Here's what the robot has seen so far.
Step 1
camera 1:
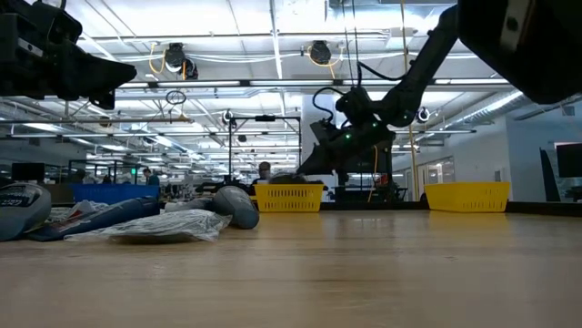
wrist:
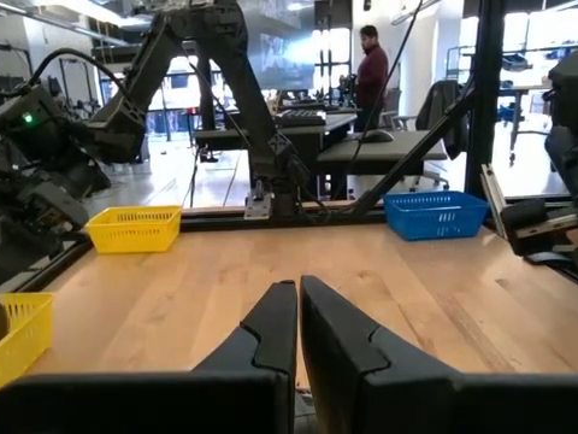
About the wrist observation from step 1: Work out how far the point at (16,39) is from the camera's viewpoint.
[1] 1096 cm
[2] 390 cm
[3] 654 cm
[2] 390 cm
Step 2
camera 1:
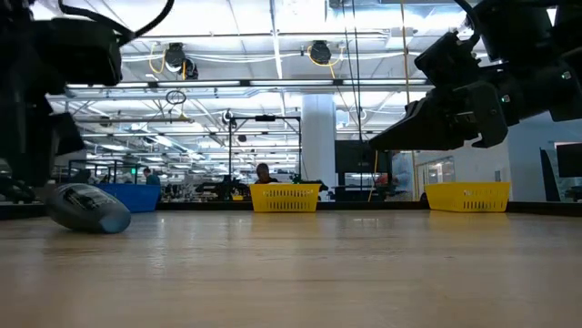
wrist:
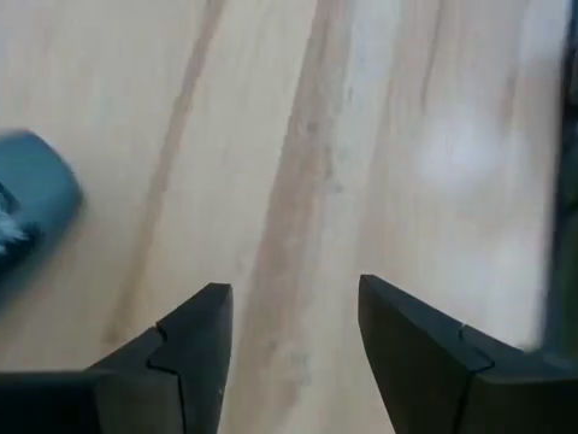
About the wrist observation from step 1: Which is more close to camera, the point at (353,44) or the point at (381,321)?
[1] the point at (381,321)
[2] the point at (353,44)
[1] the point at (381,321)
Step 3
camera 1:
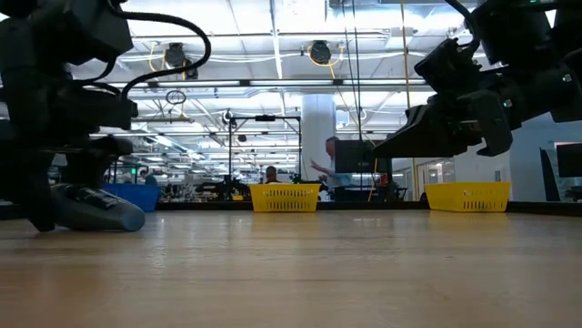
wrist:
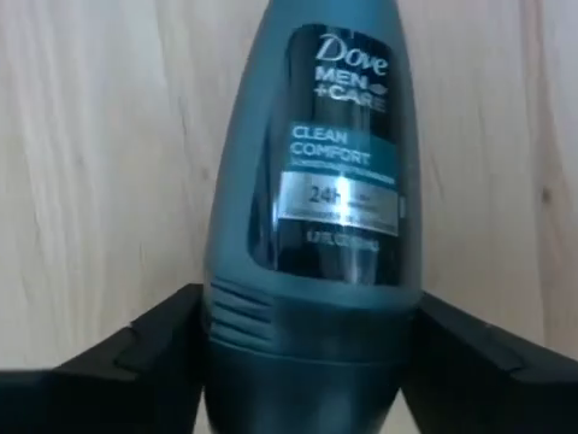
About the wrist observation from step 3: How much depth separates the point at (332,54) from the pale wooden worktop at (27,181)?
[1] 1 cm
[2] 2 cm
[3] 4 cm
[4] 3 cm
[3] 4 cm
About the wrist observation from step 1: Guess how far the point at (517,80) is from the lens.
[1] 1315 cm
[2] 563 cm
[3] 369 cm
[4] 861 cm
[3] 369 cm
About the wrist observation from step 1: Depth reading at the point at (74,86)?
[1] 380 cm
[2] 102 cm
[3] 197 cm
[1] 380 cm
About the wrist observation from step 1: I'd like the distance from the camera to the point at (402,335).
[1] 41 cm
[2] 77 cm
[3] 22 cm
[1] 41 cm
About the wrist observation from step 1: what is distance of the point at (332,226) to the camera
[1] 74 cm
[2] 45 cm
[1] 74 cm
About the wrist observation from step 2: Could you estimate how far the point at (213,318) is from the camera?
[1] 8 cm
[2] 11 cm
[1] 8 cm
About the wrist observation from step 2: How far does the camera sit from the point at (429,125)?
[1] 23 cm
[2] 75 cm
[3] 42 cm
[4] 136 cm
[1] 23 cm
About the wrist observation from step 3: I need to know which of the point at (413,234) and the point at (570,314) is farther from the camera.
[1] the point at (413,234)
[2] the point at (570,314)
[2] the point at (570,314)
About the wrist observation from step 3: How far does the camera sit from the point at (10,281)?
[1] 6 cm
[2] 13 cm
[2] 13 cm
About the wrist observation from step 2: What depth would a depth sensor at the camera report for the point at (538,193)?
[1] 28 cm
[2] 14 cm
[1] 28 cm
